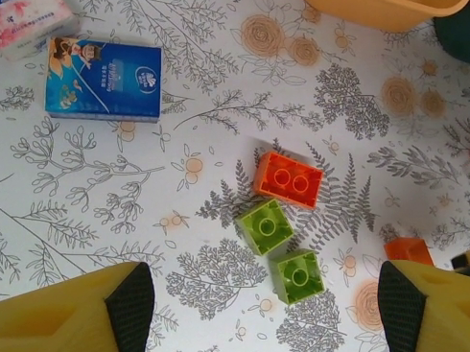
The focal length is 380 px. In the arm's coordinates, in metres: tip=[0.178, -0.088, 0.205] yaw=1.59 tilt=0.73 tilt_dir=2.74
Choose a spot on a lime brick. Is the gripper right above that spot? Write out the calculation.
Lime brick: at (265, 225)
Spot straight below the gripper: (172, 239)
Offset right in the picture ≈ 0.067 m
Offset up in the picture ≈ 0.009 m
Picture right, in the arm's axes = (cos(yaw), sin(yaw)) = (cos(1.59), sin(1.59)) = (-0.019, 1.000)
Picture up, in the arm's axes = (-sin(yaw), cos(yaw)) = (-1.000, -0.019)
Move = offset right × picture right + offset up × picture up = 0.067 × (-0.019, 1.000) + 0.009 × (-1.000, -0.019) = (-0.010, 0.067) m
Goal = tip + move = (0.178, -0.088) + (-0.010, 0.067) = (0.168, -0.021) m
Length of the move = √((-0.010)² + 0.067²) = 0.068 m
Lined up (within 0.02 m)? 0.068 ≥ 0.02, so no
